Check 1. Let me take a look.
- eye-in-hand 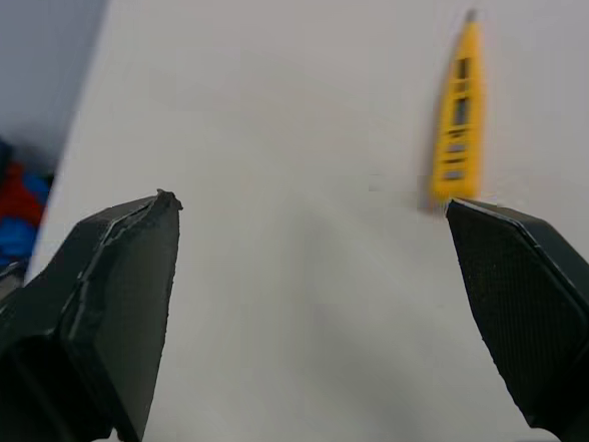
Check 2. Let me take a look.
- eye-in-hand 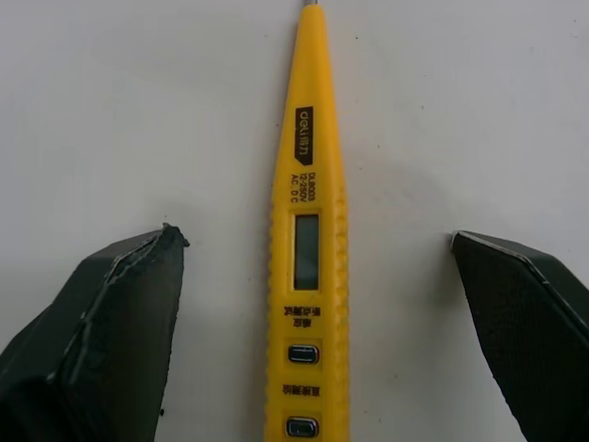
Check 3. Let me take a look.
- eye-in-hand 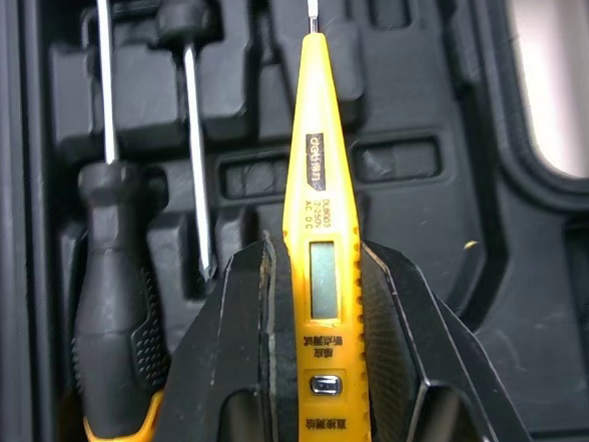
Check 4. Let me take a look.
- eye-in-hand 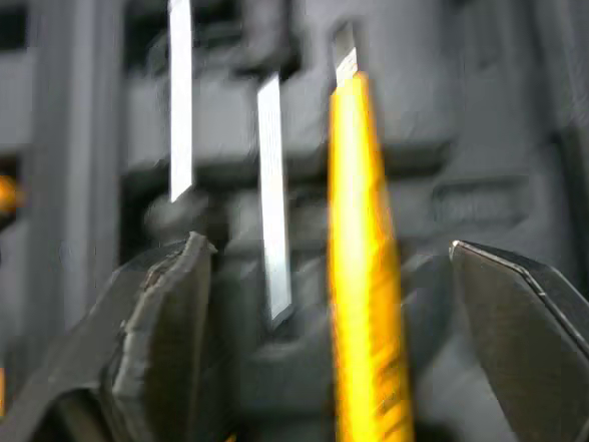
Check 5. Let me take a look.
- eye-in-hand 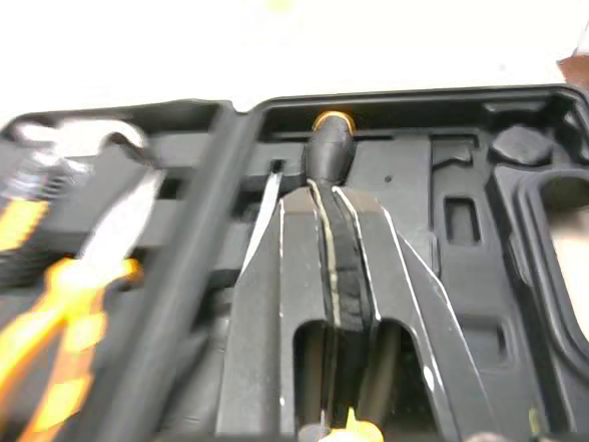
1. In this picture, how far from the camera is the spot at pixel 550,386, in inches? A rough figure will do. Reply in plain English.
Maybe 5 inches.
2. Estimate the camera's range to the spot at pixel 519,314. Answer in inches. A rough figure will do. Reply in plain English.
Somewhere near 6 inches.
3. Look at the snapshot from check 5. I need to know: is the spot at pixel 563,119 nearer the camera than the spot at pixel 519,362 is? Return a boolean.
False
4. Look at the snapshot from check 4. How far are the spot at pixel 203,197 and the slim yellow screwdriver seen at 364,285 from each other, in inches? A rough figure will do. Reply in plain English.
It comes to 2 inches.
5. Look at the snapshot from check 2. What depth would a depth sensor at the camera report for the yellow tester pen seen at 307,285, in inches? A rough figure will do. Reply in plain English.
Depth: 3 inches.
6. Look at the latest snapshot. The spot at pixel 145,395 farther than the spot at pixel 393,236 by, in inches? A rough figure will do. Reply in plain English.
3 inches.
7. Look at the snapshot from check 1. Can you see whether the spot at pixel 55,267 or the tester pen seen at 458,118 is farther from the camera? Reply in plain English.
It's the tester pen seen at 458,118.
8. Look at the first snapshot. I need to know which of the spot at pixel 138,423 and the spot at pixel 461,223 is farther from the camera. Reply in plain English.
Probably the spot at pixel 461,223.
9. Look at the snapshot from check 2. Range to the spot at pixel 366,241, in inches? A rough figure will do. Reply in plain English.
It's roughly 4 inches from the lens.
